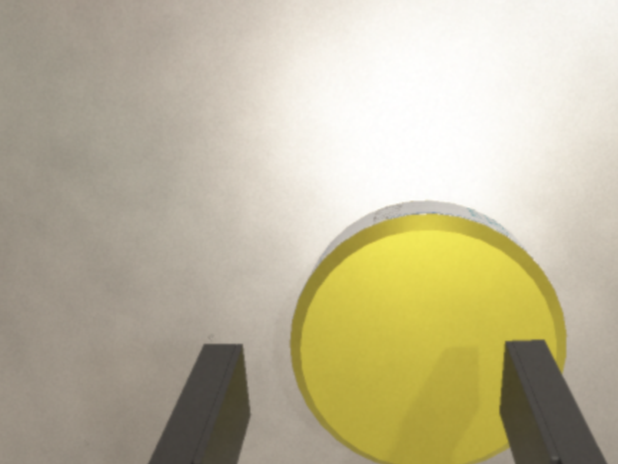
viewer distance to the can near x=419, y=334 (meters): 0.187
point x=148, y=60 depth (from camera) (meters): 0.218
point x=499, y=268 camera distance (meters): 0.180
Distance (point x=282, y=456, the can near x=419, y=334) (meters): 0.088
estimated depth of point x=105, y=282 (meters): 0.236
